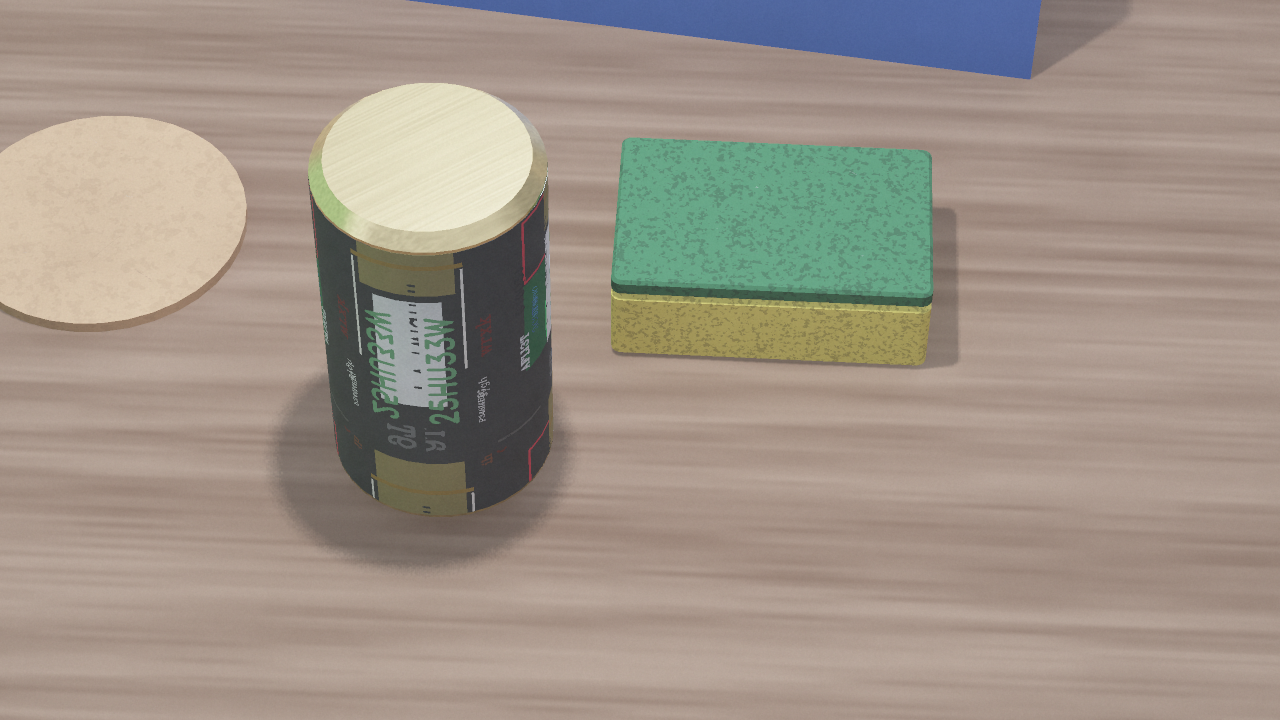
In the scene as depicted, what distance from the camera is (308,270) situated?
993 mm

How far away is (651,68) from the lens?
105.6 centimetres

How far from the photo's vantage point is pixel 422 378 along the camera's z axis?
0.875 metres

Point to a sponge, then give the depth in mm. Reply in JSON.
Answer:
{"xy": [773, 251], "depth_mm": 953}

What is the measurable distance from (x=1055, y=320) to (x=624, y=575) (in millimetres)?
169

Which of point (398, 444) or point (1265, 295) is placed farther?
point (1265, 295)

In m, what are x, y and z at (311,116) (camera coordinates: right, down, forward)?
(-0.110, -0.081, 1.040)

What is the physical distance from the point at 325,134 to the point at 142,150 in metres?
0.178

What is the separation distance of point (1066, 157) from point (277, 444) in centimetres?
28.0

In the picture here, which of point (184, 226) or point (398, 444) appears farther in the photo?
point (184, 226)

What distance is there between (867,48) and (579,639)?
26.2 cm

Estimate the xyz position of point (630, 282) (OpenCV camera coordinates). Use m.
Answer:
(-0.003, -0.024, 0.945)

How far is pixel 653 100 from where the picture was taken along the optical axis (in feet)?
3.431

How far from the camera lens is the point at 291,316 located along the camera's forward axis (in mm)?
980

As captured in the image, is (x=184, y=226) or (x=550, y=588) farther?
(x=184, y=226)

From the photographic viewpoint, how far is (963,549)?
920mm

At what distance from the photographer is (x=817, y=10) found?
1048mm

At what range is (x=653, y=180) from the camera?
973mm
